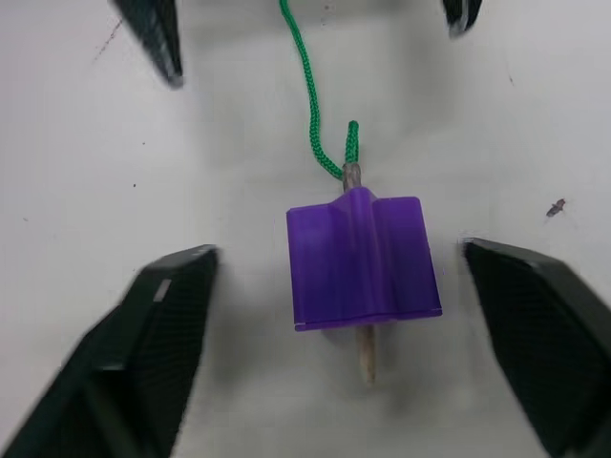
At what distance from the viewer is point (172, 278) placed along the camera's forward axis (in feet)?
0.240

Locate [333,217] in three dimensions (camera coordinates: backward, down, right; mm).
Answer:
(-91, -2, 7)

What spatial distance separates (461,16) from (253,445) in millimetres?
110

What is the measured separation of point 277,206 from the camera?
0.111 metres

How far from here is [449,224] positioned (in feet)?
0.352

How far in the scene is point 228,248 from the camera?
0.353ft

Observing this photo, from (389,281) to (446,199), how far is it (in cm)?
4.0

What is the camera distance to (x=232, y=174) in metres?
0.114

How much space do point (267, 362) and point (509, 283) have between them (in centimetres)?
6.2

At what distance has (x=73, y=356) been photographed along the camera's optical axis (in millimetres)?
61

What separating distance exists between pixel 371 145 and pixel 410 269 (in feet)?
0.149

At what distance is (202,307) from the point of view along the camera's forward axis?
88 mm

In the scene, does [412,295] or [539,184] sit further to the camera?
[539,184]

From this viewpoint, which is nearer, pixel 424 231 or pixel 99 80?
pixel 424 231

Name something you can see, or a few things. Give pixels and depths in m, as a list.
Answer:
- purple block (363, 272): 0.082 m

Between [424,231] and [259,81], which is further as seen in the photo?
[259,81]

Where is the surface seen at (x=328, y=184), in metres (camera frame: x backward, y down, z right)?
(-0.112, -0.012, 0.007)

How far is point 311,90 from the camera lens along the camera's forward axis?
118 millimetres
